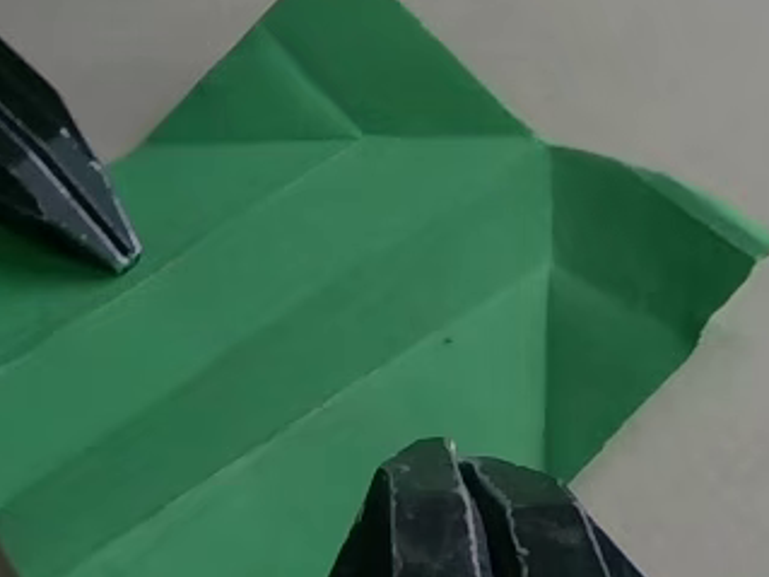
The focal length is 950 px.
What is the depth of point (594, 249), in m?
0.21
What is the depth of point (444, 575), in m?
0.07
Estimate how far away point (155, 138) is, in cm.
24.9
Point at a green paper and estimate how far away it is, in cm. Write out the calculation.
Location: (382, 271)
Edge pixels: (3, 544), (528, 131)
Size in the image = √((528 − 3)² + (544 − 131)²) = 668 px
True size ≈ 14.8 cm
Distance from the camera = focal length × true size ÷ size in the image = 950 × 14.8 ÷ 668 = 21.0 cm
